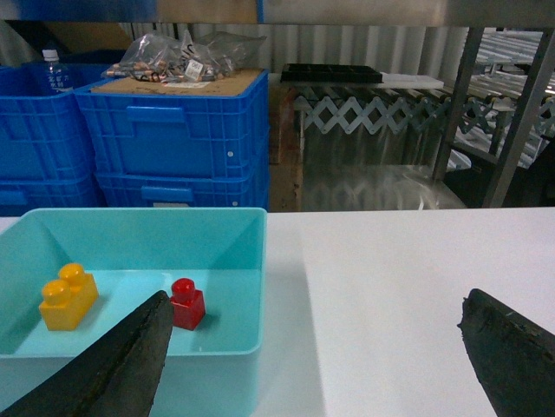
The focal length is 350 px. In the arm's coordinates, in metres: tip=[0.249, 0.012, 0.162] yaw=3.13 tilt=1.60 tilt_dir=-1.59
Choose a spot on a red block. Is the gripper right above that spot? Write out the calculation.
Red block: at (187, 302)
Where the gripper would land: below the picture
Offset right in the picture ≈ -0.116 m
Offset up in the picture ≈ 0.219 m
Picture right, in the arm's axes = (cos(yaw), sin(yaw)) = (cos(3.13), sin(3.13)) = (-1.000, 0.012)
Picture up, in the arm's axes = (-sin(yaw), cos(yaw)) = (-0.012, -1.000)
Move = offset right · picture right + offset up · picture up = -0.116 · (-1.000, 0.012) + 0.219 · (-0.012, -1.000) = (0.113, -0.220) m
New position = tip + move = (0.249, 0.012) + (0.113, -0.220) = (0.362, -0.208) m
Length of the move = √(0.113² + (-0.220)²) = 0.247 m
Lined up (within 0.02 m)? 0.247 ≥ 0.02, so no
